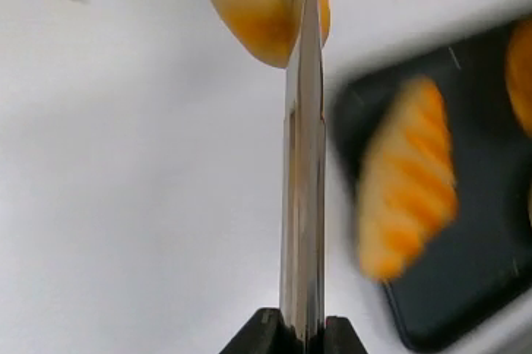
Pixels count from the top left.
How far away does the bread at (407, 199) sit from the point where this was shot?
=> That's 0.396 m.
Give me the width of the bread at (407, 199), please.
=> Probably around 0.068 m.
